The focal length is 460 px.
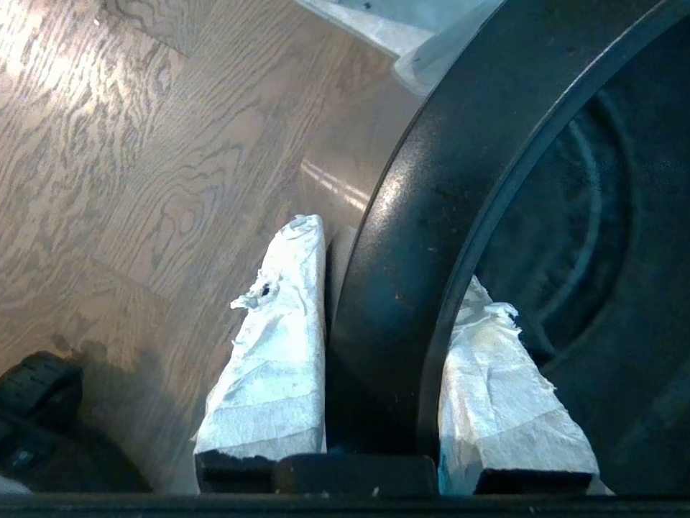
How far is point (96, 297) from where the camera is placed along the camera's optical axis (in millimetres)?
670

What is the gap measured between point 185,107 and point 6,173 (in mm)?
281

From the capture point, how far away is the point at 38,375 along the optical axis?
0.590 meters

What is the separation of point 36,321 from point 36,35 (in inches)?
16.05

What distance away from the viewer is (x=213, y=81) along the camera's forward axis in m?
0.632

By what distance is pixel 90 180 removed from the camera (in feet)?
2.128

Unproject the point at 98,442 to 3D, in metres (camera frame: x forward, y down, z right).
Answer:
(0.646, 0.262, -0.354)

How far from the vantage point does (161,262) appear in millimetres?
663

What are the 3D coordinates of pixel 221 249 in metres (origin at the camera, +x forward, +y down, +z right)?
(0.660, -0.014, -0.179)

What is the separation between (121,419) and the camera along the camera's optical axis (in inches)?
27.31

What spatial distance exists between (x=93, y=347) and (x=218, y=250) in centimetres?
24.3

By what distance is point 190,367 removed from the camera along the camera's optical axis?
68.2 cm

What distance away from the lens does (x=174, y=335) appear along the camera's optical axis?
676mm

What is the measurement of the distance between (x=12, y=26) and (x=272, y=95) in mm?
374

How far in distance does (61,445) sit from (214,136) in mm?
427

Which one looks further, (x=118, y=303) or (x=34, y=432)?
(x=118, y=303)

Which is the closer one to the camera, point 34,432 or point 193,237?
point 34,432

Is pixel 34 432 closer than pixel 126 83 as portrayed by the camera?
Yes

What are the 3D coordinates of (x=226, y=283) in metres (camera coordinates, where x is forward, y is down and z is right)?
(0.666, 0.036, -0.172)

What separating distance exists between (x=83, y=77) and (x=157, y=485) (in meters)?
0.613

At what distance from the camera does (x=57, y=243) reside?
0.660 meters
